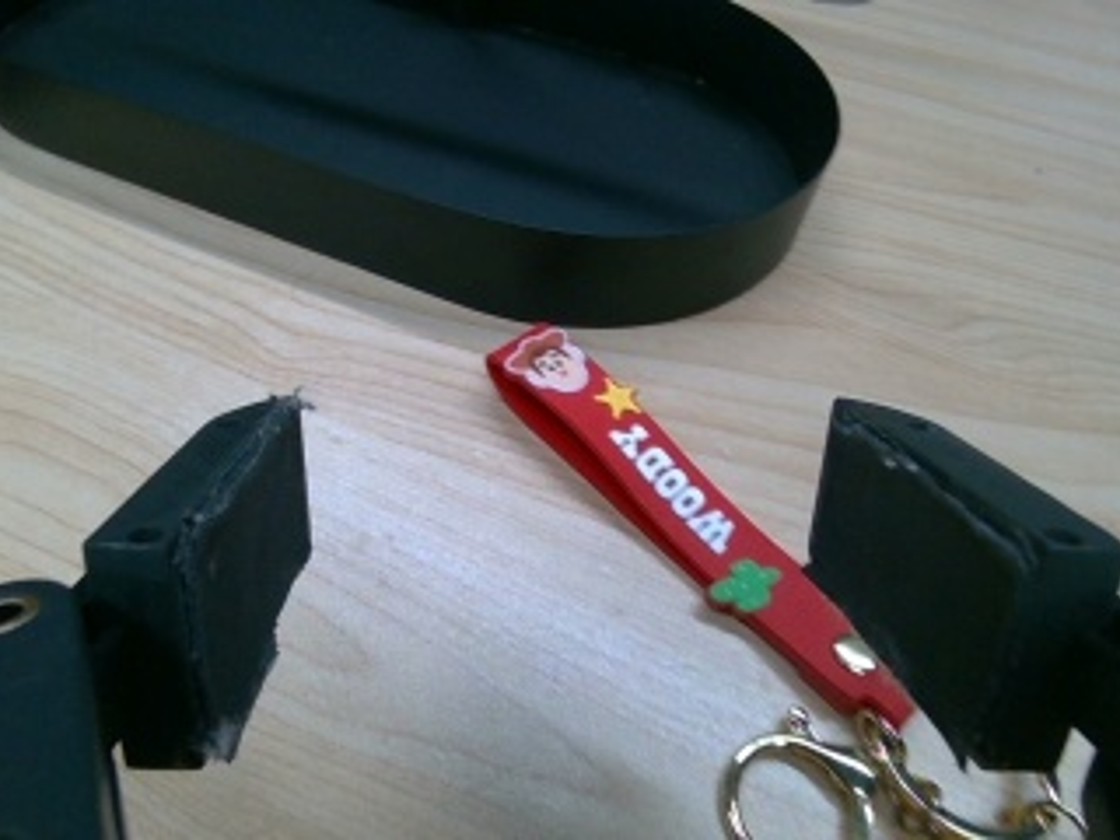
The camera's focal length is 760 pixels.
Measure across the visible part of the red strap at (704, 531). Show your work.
True span ~ 10.5 cm
Edges: (515, 341), (898, 725)
Span in the image = sqrt((898 - 515)**2 + (725 - 341)**2) = 542 px
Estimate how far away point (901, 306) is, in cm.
21.2
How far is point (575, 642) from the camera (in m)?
0.145
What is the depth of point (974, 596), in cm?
7.1
